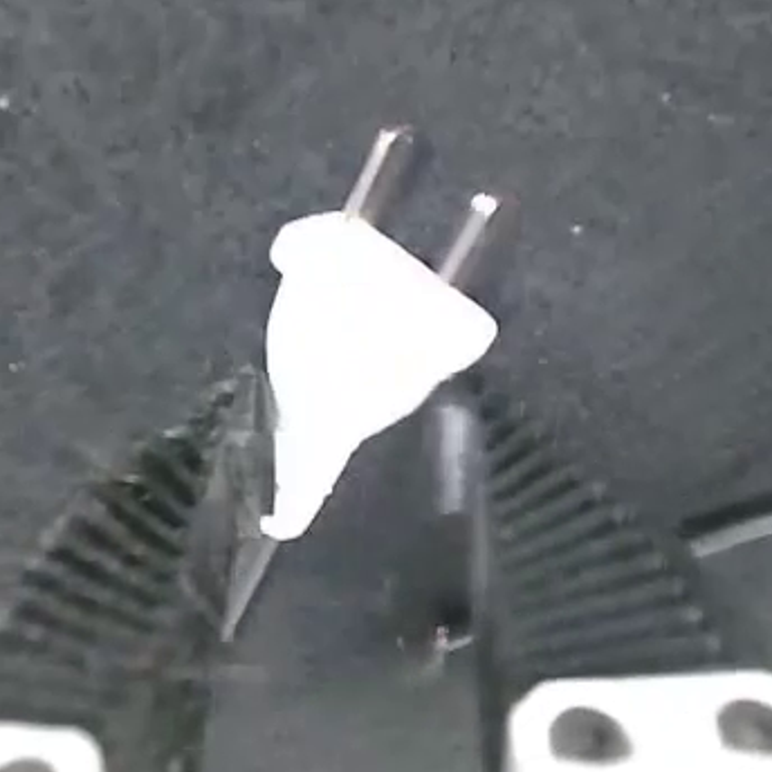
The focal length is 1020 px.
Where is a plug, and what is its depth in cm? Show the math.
Position in the image: (369, 328)
Opposite edges: (271, 255), (420, 405)
Apparent span = √((420 - 271)² + (405 - 255)²) = 211 px
Physical span ≈ 2.4 cm
Depth = focal length · physical span / apparent span = 1020 · 2.4 / 211 = 11.6 cm
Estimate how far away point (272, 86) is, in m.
0.109
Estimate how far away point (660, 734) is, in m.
0.075
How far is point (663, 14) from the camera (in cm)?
11.0
